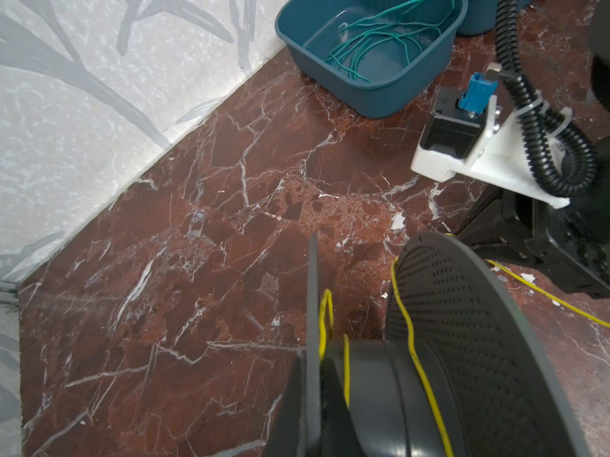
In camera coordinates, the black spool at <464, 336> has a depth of 104 mm.
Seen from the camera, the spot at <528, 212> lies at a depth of 169 mm.
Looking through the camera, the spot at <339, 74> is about 300 mm away.
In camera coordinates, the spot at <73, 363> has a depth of 374 mm.
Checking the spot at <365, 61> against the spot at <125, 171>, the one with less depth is the spot at <365, 61>.
